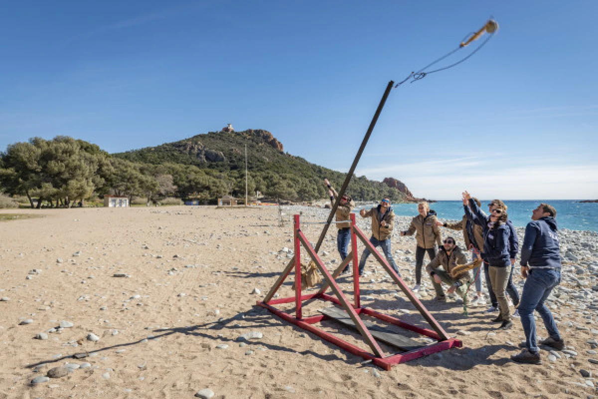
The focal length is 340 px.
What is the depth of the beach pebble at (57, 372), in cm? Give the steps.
Endpoints: (46, 373), (68, 371)
Real size: about 28.1 cm
Size in the image = sqrt((68 - 46)^2 + (373 - 371)^2) = 22 px
Depth = focal length * real size / size in the image = 340 * 28.1 / 22 = 434.3 cm
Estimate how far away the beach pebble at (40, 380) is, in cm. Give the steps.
Endpoints: (30, 383), (49, 377)
Real size: about 24.7 cm
Size in the image = sqrt((49 - 30)^2 + (383 - 377)^2) = 20 px
Depth = focal length * real size / size in the image = 340 * 24.7 / 20 = 419.9 cm
